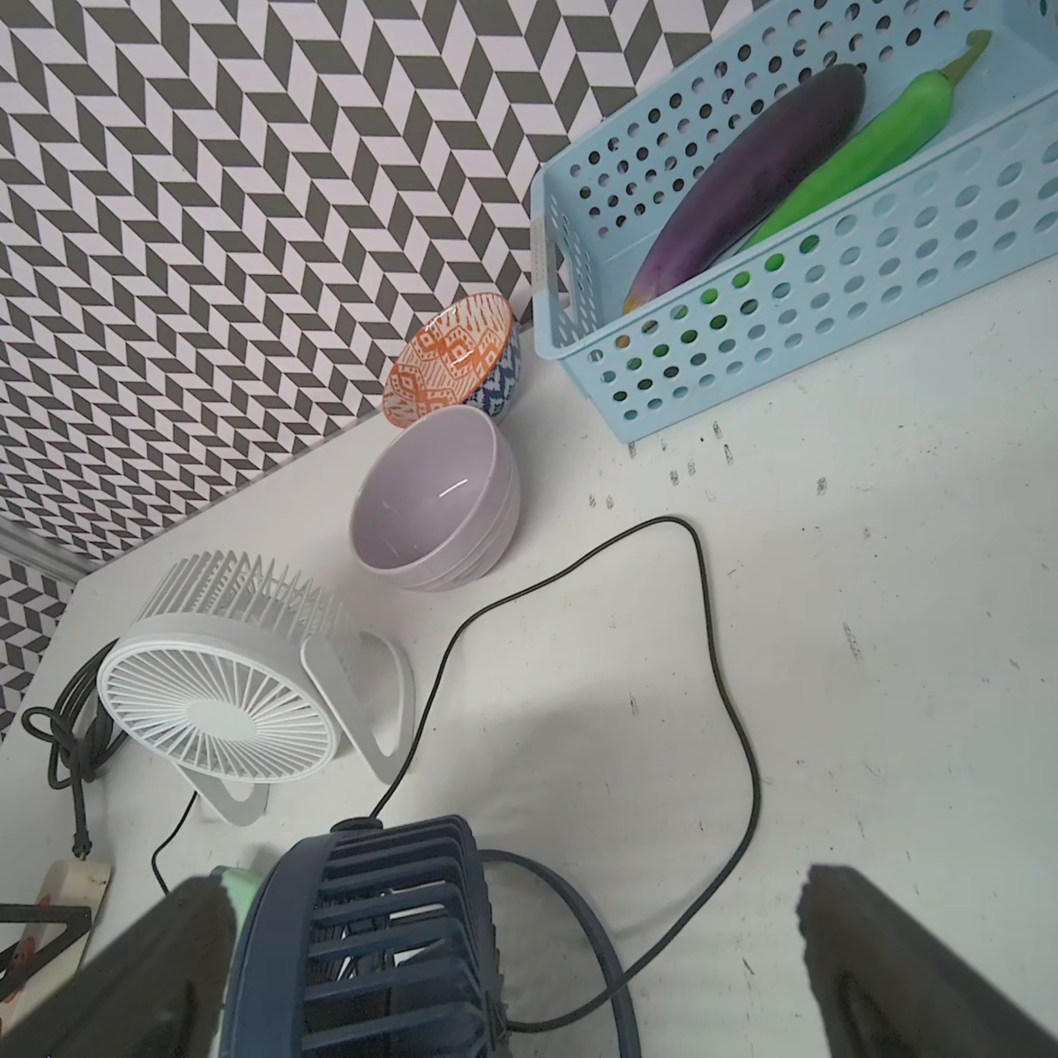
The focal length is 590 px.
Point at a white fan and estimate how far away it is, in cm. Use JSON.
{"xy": [221, 681], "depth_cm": 29.7}
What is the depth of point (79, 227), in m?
0.466
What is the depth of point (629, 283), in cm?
41.1
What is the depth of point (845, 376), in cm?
30.0
